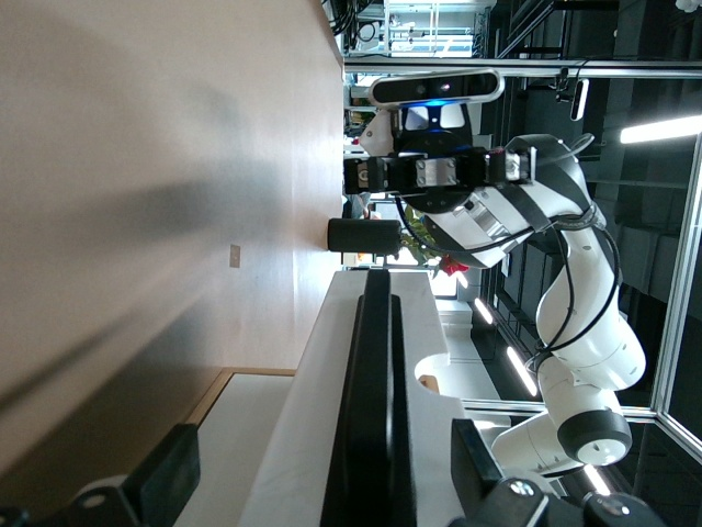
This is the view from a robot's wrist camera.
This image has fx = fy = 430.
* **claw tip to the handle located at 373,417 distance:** 26 millimeters
